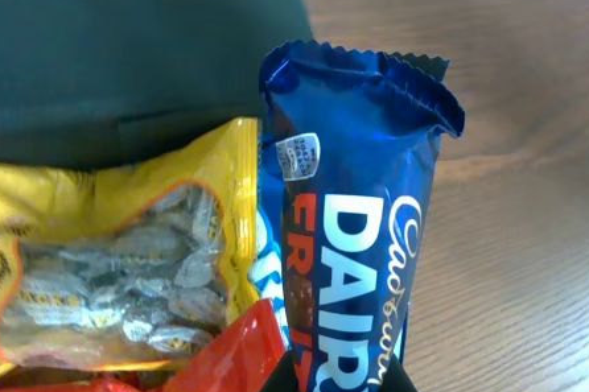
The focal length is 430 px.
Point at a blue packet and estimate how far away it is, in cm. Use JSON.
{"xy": [362, 111], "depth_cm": 6.7}
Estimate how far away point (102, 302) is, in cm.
14.7
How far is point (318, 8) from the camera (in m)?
0.276
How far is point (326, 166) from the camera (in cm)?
6.6
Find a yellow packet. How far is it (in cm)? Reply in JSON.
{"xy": [81, 272], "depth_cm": 14.6}
